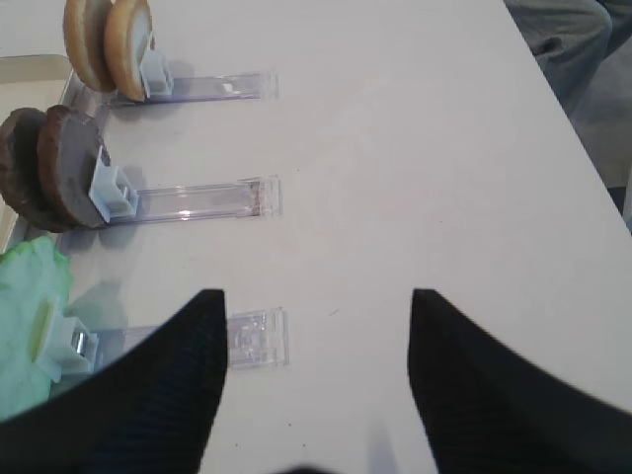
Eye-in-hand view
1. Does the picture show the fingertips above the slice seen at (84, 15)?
No.
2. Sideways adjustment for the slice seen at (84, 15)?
Maybe 16.0 cm left.
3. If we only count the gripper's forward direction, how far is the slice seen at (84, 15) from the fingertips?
26.3 cm from the fingertips.
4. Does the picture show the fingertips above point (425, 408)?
Yes.
